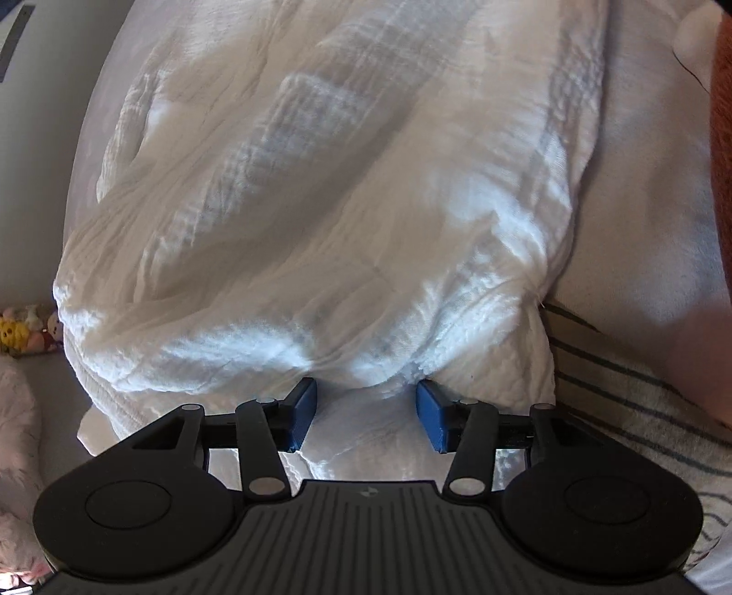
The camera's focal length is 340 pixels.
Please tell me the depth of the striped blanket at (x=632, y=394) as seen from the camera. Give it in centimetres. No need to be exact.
Roughly 10cm.
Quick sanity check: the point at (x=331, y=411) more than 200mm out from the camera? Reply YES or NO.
NO.
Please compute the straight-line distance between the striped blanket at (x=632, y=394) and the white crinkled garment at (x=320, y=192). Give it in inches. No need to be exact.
About 6in, straight-line.
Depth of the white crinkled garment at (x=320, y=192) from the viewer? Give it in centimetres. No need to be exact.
Maybe 14cm.
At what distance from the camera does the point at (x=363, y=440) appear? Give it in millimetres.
Close to 130mm.
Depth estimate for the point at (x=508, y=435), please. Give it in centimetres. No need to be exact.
I'd say 9cm.
